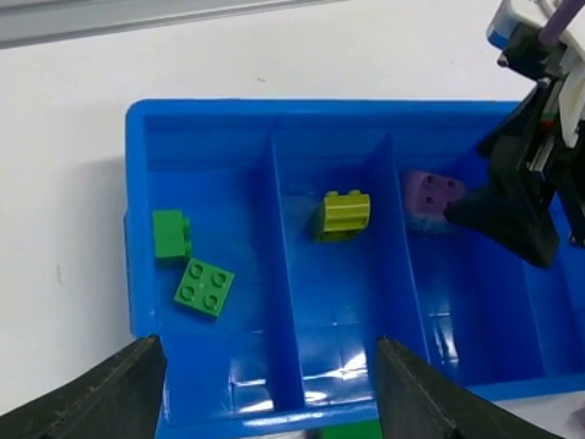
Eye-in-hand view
end effector tip to the purple brick at (429, 191) distance = 11 inches
the small green studded brick at (204, 286) separation from fingertips = 9 inches
